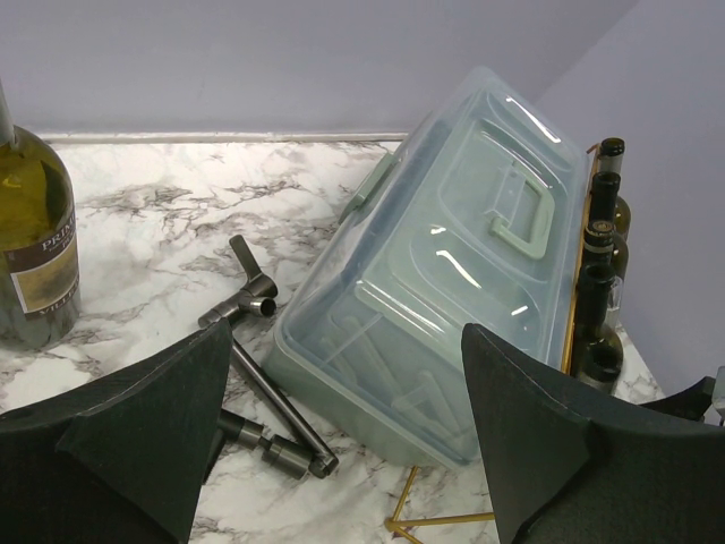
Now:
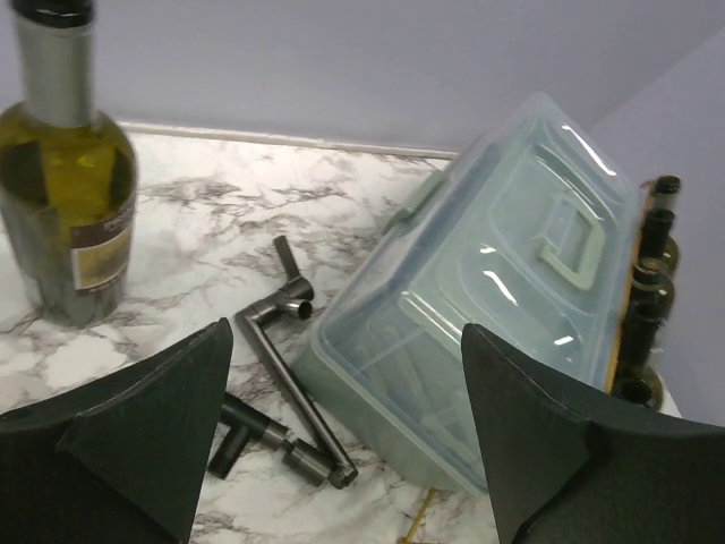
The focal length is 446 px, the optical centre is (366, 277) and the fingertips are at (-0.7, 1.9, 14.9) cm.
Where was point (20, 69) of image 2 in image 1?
out of view
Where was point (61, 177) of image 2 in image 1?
out of view
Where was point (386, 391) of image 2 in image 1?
[356, 379]
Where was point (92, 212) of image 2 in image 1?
[27, 233]
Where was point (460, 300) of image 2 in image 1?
[414, 283]
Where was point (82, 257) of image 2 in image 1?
[22, 281]
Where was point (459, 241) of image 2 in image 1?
[410, 225]
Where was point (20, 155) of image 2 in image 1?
out of view
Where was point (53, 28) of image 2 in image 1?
out of view
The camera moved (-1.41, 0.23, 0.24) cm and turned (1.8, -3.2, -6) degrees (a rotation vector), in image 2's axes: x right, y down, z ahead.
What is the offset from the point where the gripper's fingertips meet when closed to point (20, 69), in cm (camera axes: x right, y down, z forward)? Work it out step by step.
In image 1: out of view, so can't triangulate
Depth ≈ 19.2 cm
Right of the camera ≈ -15.1 cm
Down from the camera ≈ -9.1 cm
Offset = (right, down, depth) − fingertips = (-15.1, -9.1, 19.2) − (-0.7, 1.9, 14.9) = (-14.4, -11.0, 4.3) cm
Between the fingers? no
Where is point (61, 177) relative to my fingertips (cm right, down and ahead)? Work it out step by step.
In image 1: out of view, so can't triangulate
Depth ≈ 22.9 cm
Right of the camera ≈ -15.9 cm
Down from the camera ≈ -5.2 cm
Offset = (right, down, depth) − fingertips = (-15.9, -5.2, 22.9) − (-0.7, 1.9, 14.9) = (-15.2, -7.1, 8.0) cm
Between the fingers? no
